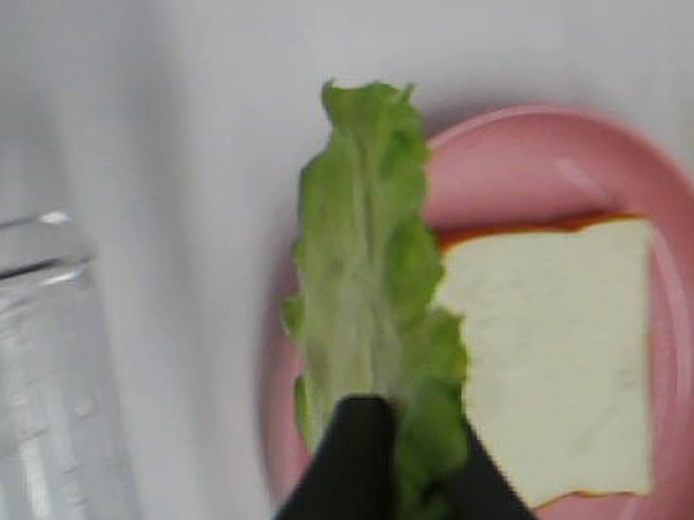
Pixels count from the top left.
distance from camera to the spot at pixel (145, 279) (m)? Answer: 0.30 m.
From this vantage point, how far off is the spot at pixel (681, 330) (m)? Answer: 0.39 m.
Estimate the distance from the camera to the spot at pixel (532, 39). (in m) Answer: 0.37 m.
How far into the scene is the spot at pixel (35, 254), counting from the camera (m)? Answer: 0.28 m.
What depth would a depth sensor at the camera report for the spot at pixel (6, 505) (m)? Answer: 0.28 m.
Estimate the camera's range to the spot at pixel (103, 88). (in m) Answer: 0.29 m.
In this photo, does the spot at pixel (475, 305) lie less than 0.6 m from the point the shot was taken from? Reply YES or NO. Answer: YES.
